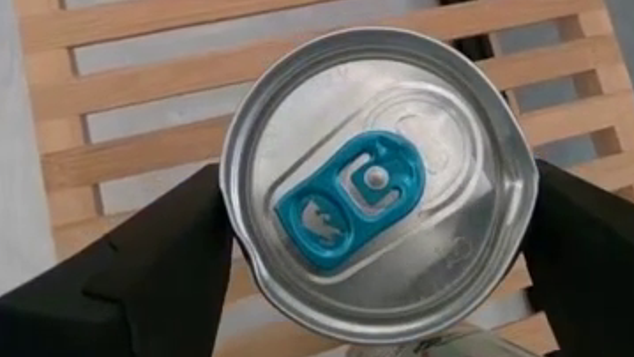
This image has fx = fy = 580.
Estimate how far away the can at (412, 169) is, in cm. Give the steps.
Actual size ≈ 4.9 cm
Opposite edges: (241, 242), (518, 126)
Apparent size = √((518 − 241)² + (242 − 126)²) = 300 px
Depth = focal length × actual size / apparent size = 580 × 4.9 / 300 = 9.5 cm
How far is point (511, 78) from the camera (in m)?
0.255
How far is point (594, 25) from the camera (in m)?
0.267
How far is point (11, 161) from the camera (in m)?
0.370
